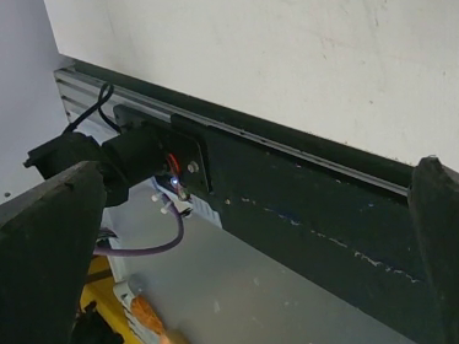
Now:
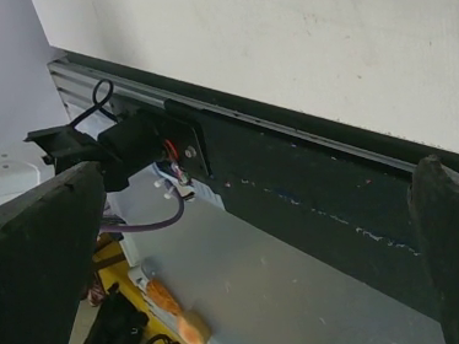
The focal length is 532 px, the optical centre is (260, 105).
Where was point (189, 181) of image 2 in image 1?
[188, 196]
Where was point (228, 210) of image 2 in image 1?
[225, 228]
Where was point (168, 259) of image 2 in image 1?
[156, 277]
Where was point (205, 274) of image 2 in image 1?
[194, 293]
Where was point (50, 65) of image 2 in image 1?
[56, 73]
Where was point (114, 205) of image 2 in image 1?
[107, 220]
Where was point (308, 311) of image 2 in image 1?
[297, 335]
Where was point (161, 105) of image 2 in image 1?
[167, 118]
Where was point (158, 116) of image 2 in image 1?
[163, 129]
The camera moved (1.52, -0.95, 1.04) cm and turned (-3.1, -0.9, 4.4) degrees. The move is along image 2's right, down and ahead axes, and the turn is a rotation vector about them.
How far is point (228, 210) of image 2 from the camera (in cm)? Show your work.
Match in image 1: (225, 228)
Lens distortion: small
With the camera's turn undone = (225, 228) rotated by (3.1, 0.9, -4.4) degrees = (242, 200)
Parallax in x = 242 - 228 = 14 px
Pixels from centre = 242 - 260 = -18 px
Depth = (focal length · move right - pixels from centre · move ahead) / parallax = (532 · 1.52 - (-18) · 1.04) / 14 = (808.64 - (-18.72)) / 14 = 827.36 / 14 = 59.1 cm
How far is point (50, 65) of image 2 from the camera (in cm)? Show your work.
Match in image 1: (56, 73)
Lens distortion: small
With the camera's turn undone = (56, 73) rotated by (3.1, 0.9, -4.4) degrees = (62, 60)
Parallax in x = 62 - 50 = 12 px
Pixels from centre = 62 - 260 = -198 px
Depth = (focal length · move right - pixels from centre · move ahead) / parallax = (532 · 1.52 - (-198) · 1.04) / 12 = (808.64 - (-205.92)) / 12 = 1014.56 / 12 = 84.5 cm
